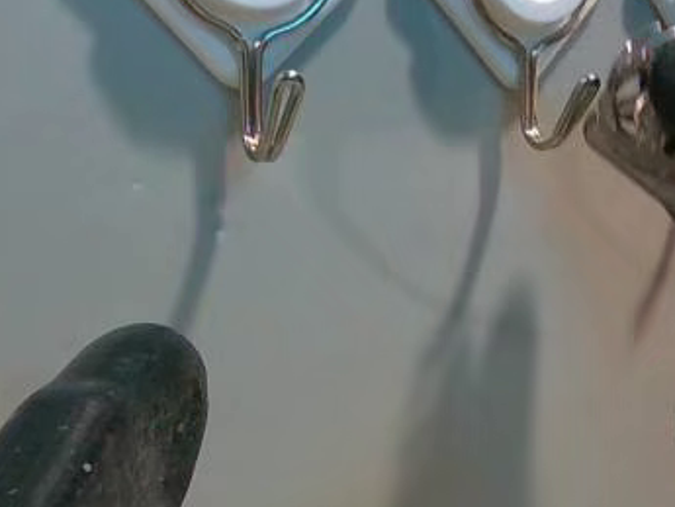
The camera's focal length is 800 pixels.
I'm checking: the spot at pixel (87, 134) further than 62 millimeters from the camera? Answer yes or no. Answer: Yes
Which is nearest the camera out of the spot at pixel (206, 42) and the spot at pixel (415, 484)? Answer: spot at pixel (206, 42)
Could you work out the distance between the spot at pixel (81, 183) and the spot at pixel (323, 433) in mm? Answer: 66
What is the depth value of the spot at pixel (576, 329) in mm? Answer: 178
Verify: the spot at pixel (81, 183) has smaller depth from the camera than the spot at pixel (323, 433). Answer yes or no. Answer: Yes
